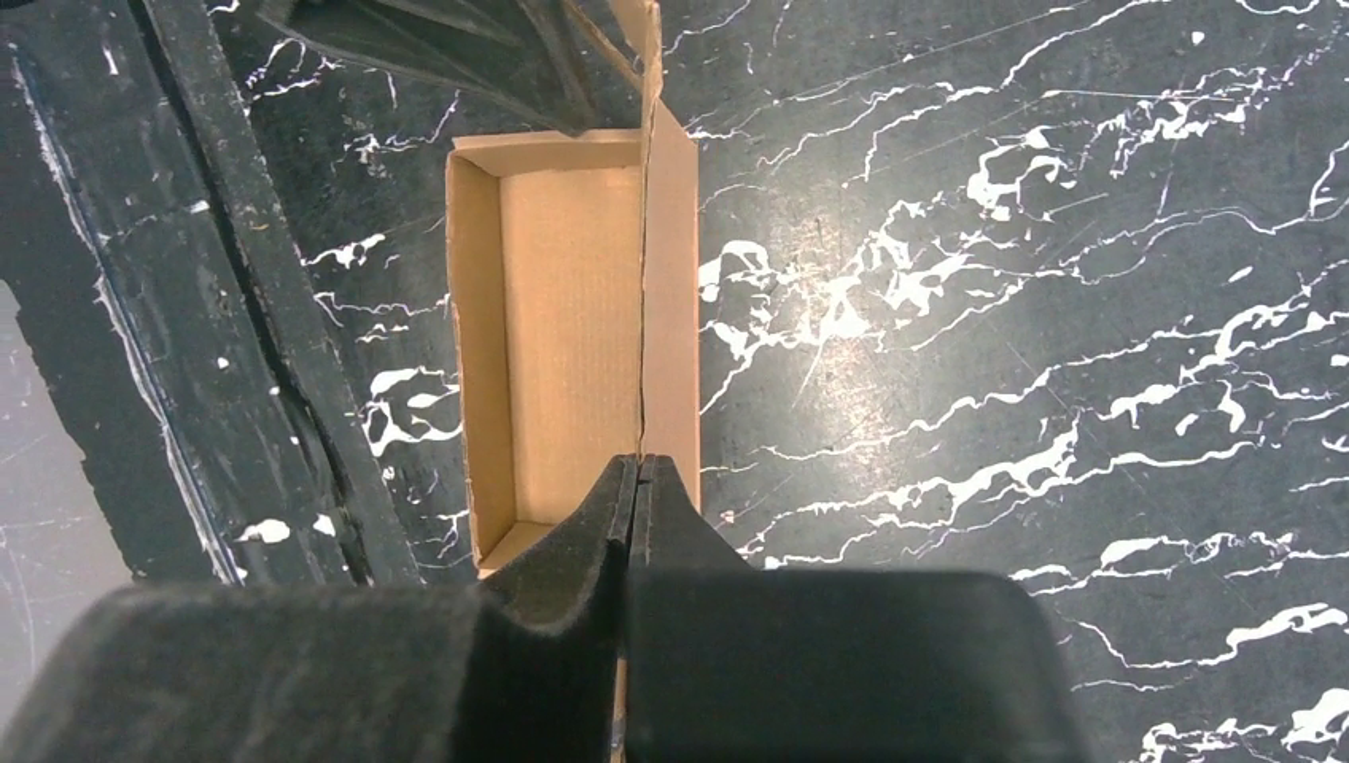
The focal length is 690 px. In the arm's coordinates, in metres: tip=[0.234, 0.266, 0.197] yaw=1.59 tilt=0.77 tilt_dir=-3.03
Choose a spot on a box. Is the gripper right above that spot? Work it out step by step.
Box: at (573, 207)
Where the gripper would land: (684, 386)
Gap right in the image ≈ -0.049 m
Gap up in the image ≈ 0.080 m
Image right, in the arm's axes = (cos(yaw), sin(yaw)) = (cos(1.59), sin(1.59)) = (-0.019, 1.000)
Image up, in the arm's axes = (-sin(yaw), cos(yaw)) = (-1.000, -0.019)
Move = gap right × image right + gap up × image up = -0.049 × (-0.019, 1.000) + 0.080 × (-1.000, -0.019) = (-0.079, -0.051) m
Goal = tip + move = (0.234, 0.266) + (-0.079, -0.051) = (0.155, 0.215) m
Length of the move = √((-0.079)² + (-0.051)²) = 0.094 m
Lined up (within 0.02 m)? 0.094 ≥ 0.02, so no
